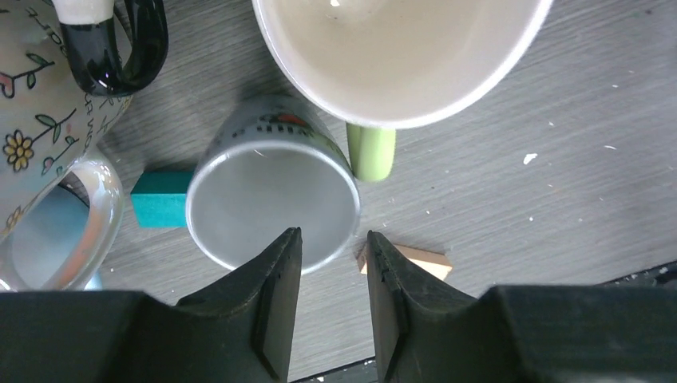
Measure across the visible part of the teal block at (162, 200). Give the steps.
True size: about 3.3 cm
Edges: (162, 172), (162, 227)
Apparent size = 227 - 172 = 55 px
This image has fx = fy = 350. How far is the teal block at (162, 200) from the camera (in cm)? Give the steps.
Depth = focal length * true size / apparent size = 350 * 3.3 / 55 = 21.0 cm
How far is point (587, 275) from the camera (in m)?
0.34
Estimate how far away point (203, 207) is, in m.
0.14
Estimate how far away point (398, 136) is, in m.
0.23
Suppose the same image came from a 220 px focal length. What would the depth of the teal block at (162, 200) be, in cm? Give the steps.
Depth = focal length * true size / apparent size = 220 * 3.3 / 55 = 13.2 cm
